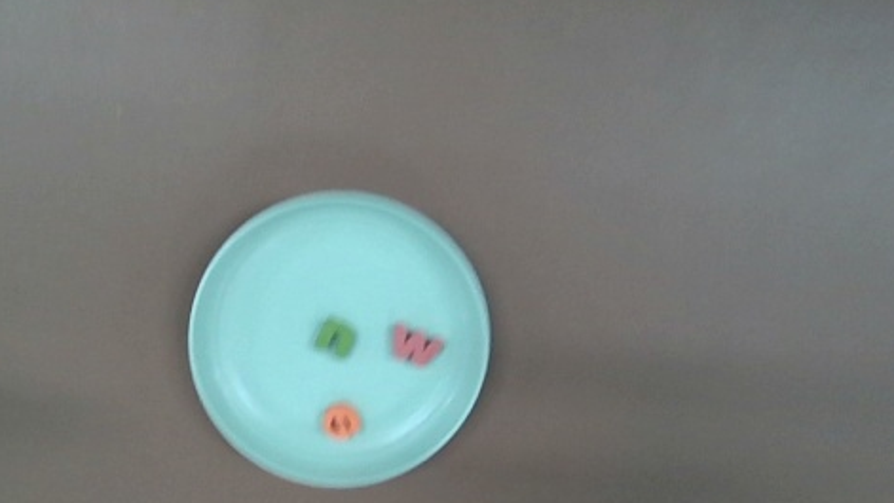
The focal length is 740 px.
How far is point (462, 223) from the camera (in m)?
0.49
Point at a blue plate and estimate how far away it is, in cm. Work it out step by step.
Location: (340, 325)
Edges: (188, 339), (488, 339)
Size in pixels = 488 - 188 = 300 px
Actual size ≈ 19.8 cm
Depth = focal length × actual size / size in pixels = 740 × 19.8 / 300 = 48.8 cm
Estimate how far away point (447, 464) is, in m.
0.53
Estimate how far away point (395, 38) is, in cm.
46.5
